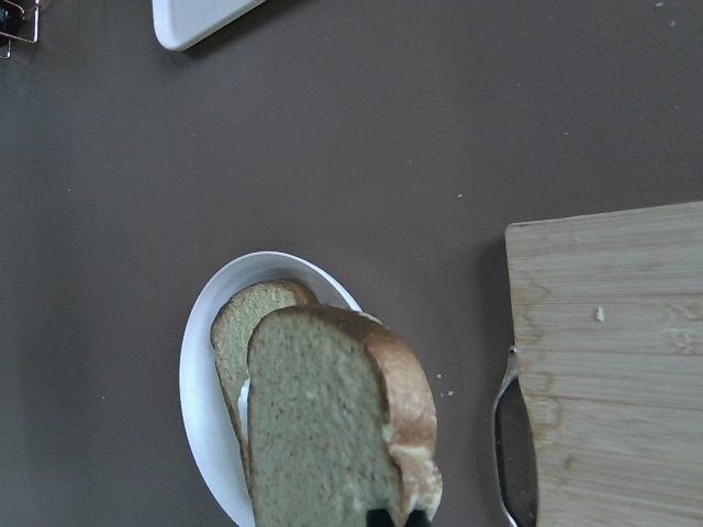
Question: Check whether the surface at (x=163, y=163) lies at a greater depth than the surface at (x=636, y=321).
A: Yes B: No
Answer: A

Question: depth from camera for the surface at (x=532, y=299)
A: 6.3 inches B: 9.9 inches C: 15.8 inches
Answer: B

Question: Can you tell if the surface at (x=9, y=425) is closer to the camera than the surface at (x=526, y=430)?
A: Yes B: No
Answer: B

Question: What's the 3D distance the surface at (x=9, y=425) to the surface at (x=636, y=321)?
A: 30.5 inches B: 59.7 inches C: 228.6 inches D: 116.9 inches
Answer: A

